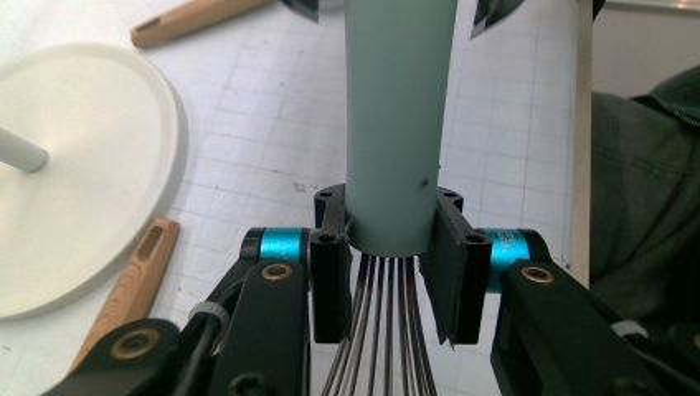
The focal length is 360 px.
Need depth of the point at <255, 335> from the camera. Approx. 5.3 cm
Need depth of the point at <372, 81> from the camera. Approx. 7.3 cm
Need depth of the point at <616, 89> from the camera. Approx. 89.9 cm
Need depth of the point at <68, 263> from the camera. Approx. 21.8 cm
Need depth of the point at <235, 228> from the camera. Approx. 22.5 cm
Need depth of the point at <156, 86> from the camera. Approx. 26.0 cm
